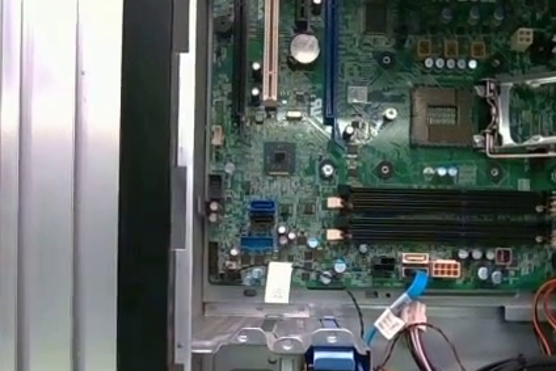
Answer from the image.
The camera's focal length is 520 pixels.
- I need the width of the chip near (442, 110). In metres, please. Number only.
= 0.040
- How long would a straight line from the green motherboard near (354, 47) to the chip near (442, 110) be (metres)? Number only.
= 0.074
